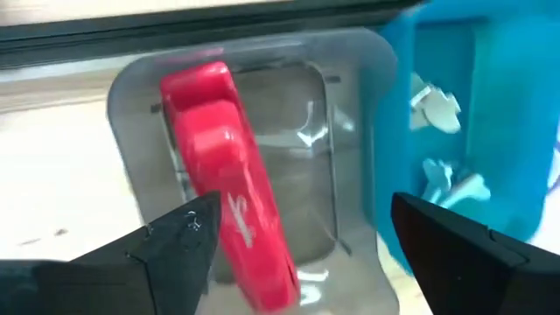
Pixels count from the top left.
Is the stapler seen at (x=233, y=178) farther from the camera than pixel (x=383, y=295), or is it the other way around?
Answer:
The farther one is pixel (x=383, y=295).
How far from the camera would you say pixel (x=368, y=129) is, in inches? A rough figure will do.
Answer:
The depth is 9 in.
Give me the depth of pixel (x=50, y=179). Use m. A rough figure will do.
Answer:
0.19 m or so.
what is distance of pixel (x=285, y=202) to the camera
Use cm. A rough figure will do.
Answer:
About 24 cm from the camera.
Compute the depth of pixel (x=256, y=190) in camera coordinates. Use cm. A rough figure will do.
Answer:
It's 13 cm away.
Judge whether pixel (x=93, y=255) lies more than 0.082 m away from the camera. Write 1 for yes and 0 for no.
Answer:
0
